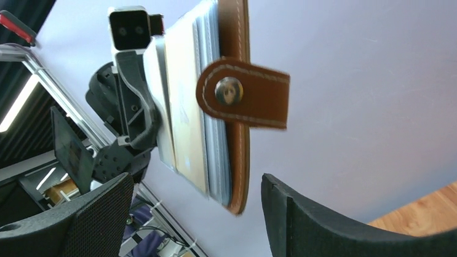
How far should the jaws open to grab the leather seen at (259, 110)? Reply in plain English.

The leather seen at (259, 110): about 0.020 meters.

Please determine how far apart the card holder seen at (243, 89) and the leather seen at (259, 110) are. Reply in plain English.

Approximately 0.010 meters.

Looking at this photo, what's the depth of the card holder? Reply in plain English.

Roughly 0.091 meters from the viewpoint.

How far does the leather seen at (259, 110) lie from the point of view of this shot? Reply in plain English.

0.095 meters.

